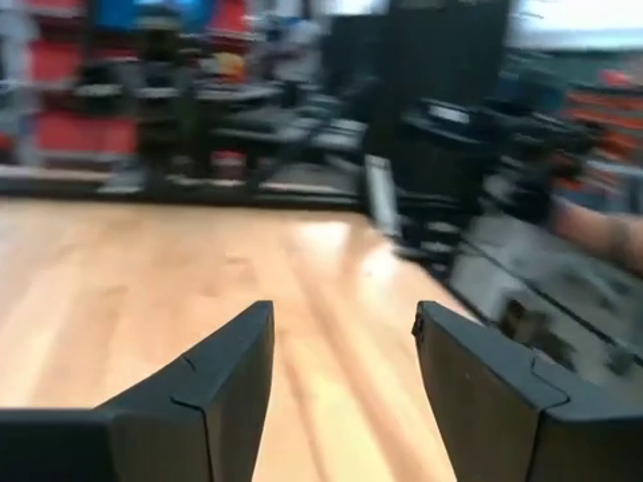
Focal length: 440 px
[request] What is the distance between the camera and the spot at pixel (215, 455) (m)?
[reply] 0.060 metres
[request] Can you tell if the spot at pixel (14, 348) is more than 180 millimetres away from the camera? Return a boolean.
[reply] true
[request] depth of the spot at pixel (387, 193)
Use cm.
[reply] 77.5 centimetres
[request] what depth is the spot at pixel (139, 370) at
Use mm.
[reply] 339 millimetres
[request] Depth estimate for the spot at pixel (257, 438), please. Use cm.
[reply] 8.6 centimetres
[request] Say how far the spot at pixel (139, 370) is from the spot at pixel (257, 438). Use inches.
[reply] 11.5 inches
